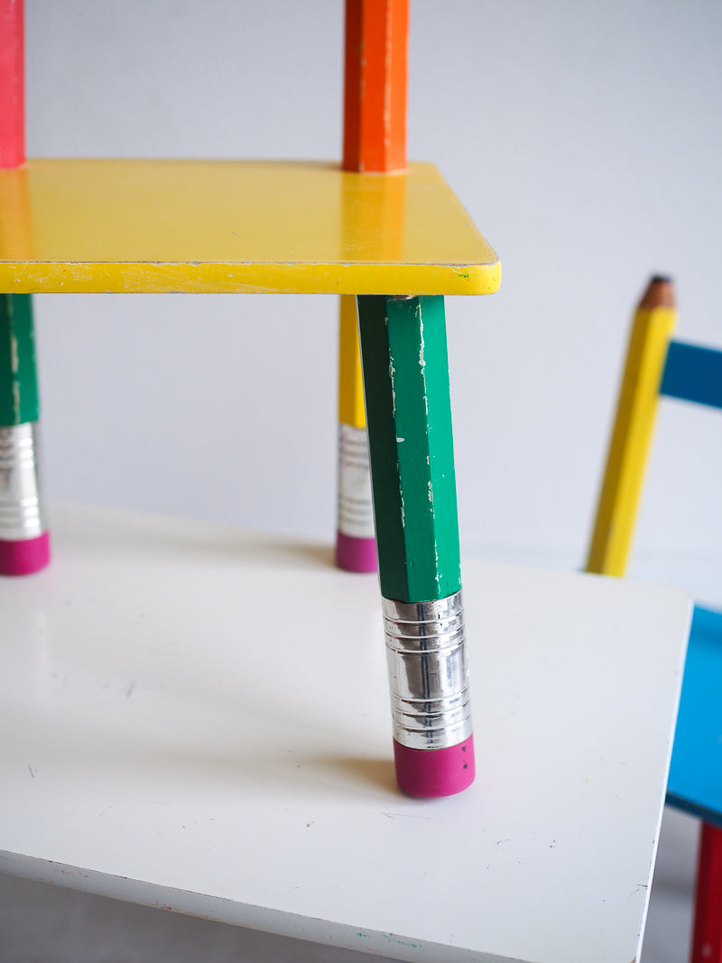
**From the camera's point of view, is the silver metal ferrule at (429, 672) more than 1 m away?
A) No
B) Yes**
A

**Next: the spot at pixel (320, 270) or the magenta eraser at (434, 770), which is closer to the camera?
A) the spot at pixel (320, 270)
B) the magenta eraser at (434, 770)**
A

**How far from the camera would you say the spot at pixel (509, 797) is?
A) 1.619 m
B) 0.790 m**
B

